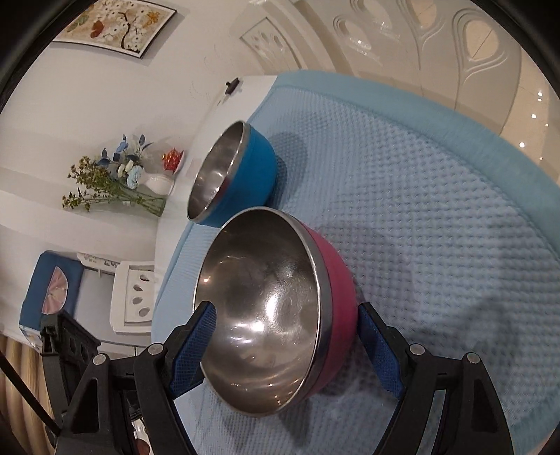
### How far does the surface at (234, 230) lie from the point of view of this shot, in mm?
Roughly 155 millimeters.

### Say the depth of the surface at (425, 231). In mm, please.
Roughly 102 millimeters.

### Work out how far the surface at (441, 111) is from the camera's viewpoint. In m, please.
Roughly 0.097 meters.

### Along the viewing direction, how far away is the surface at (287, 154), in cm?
Roughly 21.3 centimeters.

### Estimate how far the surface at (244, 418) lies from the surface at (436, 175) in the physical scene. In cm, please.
Roughly 27.4 centimeters.

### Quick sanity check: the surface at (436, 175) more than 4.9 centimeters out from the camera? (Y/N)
Y.

